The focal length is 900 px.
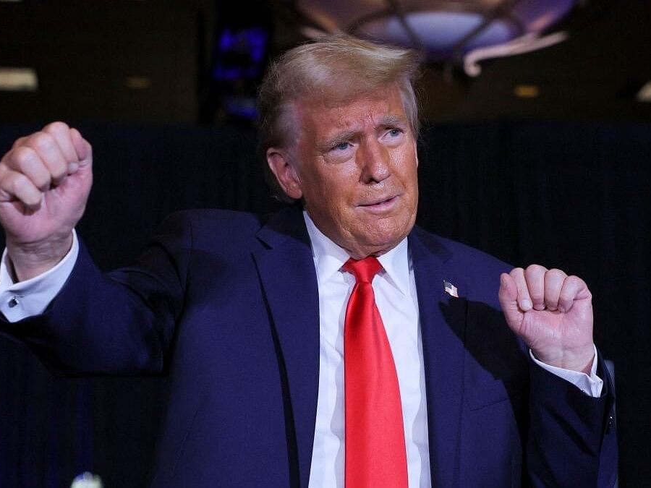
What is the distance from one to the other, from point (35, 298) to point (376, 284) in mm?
541

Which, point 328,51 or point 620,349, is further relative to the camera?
point 620,349

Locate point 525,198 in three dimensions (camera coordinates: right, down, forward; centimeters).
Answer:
(118, -27, 526)

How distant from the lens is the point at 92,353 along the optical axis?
1153 mm

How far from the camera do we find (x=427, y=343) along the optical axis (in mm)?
1299

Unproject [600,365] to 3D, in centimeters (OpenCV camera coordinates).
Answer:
(40, 18, 130)

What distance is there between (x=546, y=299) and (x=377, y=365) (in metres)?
0.25

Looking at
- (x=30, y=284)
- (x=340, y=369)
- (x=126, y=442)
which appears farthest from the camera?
(x=126, y=442)

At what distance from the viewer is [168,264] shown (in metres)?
1.35

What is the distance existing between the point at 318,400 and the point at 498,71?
19.2ft

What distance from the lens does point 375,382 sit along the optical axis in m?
1.25

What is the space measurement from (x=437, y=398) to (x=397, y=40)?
415 cm

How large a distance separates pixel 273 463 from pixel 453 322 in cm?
35

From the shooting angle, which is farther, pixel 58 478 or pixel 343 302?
pixel 58 478

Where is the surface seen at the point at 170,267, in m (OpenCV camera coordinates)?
(-0.23, 0.03, 1.34)

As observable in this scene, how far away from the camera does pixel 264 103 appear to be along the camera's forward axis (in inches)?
61.3

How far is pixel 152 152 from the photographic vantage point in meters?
5.31

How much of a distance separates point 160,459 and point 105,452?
3996mm

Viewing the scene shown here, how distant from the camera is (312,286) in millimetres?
1318

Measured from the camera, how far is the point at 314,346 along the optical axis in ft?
4.08

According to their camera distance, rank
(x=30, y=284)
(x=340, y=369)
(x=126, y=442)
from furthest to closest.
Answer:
(x=126, y=442)
(x=340, y=369)
(x=30, y=284)

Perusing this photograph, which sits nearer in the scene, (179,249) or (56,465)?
(179,249)

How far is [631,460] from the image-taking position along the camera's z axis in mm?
5025
